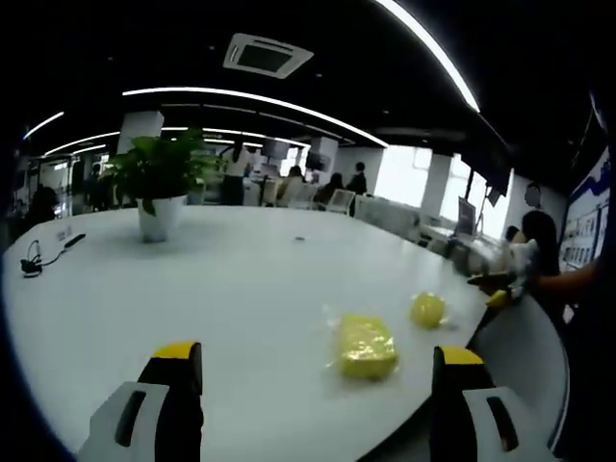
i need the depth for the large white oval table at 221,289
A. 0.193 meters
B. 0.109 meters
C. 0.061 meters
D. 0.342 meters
D
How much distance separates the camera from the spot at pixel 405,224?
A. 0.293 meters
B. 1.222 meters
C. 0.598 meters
B
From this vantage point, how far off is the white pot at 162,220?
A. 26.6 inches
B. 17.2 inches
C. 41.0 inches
B
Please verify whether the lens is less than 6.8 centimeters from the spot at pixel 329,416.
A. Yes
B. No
B
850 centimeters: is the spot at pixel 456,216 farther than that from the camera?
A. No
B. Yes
A
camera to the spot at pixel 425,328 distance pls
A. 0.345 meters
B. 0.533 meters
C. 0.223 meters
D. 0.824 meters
A
